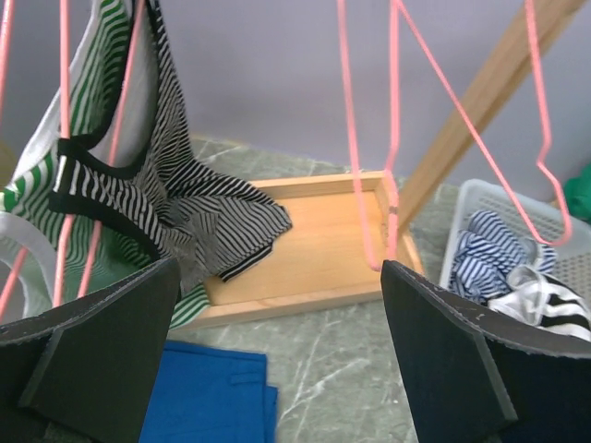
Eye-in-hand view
Need to know the nearer one: pixel (142,173) or pixel (78,58). pixel (78,58)
Need to know the nearer one: pixel (436,222) or pixel (145,147). pixel (145,147)
Need to know the nearer one: pixel (330,14) or pixel (409,161). pixel (330,14)
